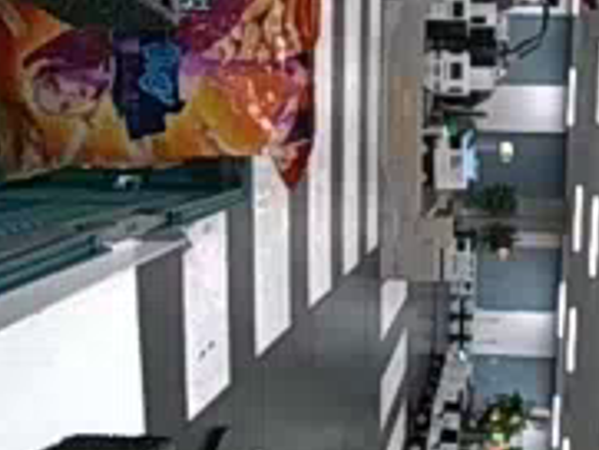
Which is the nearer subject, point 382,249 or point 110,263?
point 110,263

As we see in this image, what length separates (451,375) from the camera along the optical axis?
1165.4cm

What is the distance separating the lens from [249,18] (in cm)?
44.1

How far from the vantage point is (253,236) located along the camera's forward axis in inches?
130.33

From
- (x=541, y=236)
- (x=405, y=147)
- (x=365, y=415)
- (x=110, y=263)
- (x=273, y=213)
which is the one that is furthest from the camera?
(x=541, y=236)

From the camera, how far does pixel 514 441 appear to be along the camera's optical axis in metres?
10.537

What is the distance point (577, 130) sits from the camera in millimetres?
11326

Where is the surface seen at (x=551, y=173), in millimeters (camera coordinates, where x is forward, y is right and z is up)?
(12060, 4394, 911)

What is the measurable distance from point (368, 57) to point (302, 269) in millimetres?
2406

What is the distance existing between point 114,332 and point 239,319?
8.346ft

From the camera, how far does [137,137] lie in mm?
453

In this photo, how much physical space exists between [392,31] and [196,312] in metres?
4.838

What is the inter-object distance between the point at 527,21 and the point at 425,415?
23.331 ft

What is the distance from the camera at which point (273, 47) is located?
1.462 feet

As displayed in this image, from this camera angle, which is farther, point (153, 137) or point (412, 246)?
point (412, 246)

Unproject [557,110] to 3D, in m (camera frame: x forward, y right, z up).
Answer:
(11.901, 4.457, 1.999)

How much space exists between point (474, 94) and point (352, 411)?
5811 millimetres

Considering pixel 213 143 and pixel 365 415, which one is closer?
pixel 213 143

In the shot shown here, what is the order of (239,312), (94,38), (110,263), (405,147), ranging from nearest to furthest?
(94,38) < (110,263) < (239,312) < (405,147)

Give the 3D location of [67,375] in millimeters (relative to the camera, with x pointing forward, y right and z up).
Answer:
(611, -178, -119)

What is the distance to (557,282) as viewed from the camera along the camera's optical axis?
1219.9cm

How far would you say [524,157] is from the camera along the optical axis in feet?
40.116

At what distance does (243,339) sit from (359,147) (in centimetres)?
268.0
